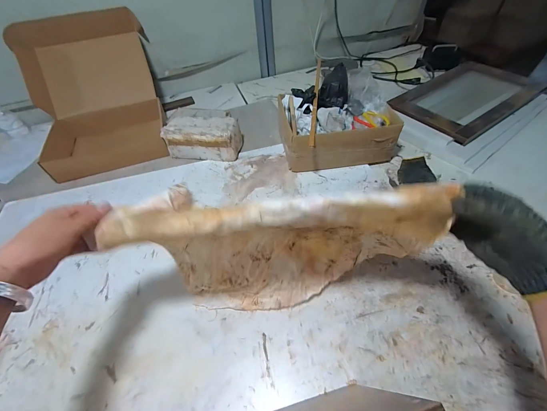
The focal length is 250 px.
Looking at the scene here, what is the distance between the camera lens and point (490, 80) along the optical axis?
97.4 cm

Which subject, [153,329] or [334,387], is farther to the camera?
[153,329]

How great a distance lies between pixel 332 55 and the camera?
1282mm

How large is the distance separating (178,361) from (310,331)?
0.810ft

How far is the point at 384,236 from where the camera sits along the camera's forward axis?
461 mm

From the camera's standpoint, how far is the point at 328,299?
0.517 m

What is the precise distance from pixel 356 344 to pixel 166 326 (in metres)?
0.365

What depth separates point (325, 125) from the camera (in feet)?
2.469

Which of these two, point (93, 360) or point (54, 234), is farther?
point (93, 360)

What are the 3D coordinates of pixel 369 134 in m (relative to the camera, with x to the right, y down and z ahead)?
(0.264, -0.195, 0.702)

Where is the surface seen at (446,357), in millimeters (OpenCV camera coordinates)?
(299, 262, 440)

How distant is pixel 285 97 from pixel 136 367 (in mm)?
793

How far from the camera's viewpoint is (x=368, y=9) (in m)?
1.222

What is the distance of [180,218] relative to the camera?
324mm

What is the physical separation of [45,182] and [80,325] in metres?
0.615

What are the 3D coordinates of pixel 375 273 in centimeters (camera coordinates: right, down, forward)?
(21.9, 14.6, 54.7)

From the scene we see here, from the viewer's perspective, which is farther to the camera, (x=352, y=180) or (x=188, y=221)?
(x=352, y=180)

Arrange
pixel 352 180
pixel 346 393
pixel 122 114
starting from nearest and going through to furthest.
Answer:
pixel 346 393 → pixel 352 180 → pixel 122 114

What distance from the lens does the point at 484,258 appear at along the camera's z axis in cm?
31.4

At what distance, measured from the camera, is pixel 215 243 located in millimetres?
482

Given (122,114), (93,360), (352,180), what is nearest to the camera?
(93,360)

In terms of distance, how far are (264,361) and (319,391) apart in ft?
0.332

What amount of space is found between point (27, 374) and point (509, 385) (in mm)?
829
